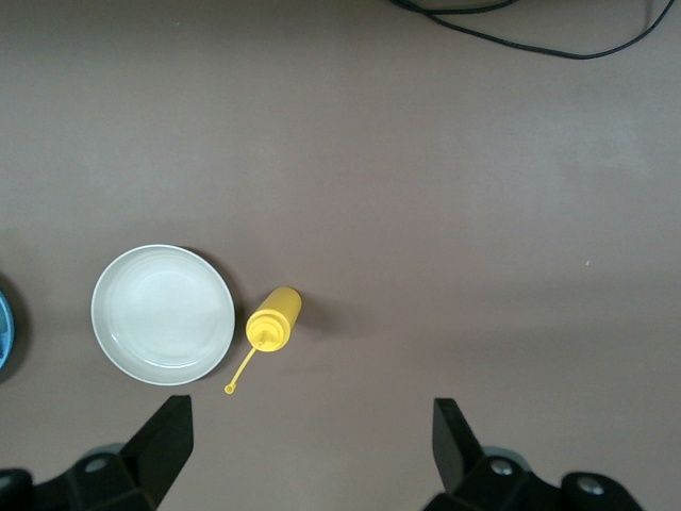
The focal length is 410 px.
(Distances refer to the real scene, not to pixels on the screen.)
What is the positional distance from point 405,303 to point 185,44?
0.46 meters

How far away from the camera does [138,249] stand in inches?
21.60

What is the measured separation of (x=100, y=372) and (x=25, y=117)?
370 millimetres

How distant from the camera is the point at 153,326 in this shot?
58.4cm

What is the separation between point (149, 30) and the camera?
0.54m

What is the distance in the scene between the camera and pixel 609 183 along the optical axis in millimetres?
553

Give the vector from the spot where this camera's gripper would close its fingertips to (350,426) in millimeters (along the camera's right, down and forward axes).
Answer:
(22, 188, 438)

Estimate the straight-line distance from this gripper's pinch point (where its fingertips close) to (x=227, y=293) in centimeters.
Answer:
41.7

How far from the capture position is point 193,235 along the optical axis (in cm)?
57.3

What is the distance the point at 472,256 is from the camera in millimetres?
569

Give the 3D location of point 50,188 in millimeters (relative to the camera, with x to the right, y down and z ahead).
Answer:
(-408, -95, 569)

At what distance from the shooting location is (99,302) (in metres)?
0.56

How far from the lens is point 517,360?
0.58 metres

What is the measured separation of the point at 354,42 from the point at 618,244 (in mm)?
451

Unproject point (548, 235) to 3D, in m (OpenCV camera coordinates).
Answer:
(0.282, -0.030, 0.564)

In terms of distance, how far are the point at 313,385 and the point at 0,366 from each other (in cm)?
44.1

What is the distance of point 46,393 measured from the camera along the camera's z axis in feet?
1.99

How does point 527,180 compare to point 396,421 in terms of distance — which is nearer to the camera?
point 527,180

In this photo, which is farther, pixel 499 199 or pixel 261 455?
pixel 261 455

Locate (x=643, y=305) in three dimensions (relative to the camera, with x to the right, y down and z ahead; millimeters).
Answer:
(421, 67, 572)

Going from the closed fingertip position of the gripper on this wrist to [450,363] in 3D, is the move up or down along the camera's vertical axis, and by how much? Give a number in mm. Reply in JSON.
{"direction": "down", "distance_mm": 92}

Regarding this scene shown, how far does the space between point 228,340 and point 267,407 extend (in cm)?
12.0

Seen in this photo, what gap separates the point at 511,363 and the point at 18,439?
73.9 centimetres

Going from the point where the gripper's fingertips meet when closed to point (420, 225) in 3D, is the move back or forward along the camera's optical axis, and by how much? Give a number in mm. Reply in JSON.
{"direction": "forward", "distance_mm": 401}

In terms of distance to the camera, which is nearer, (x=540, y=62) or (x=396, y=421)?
(x=540, y=62)
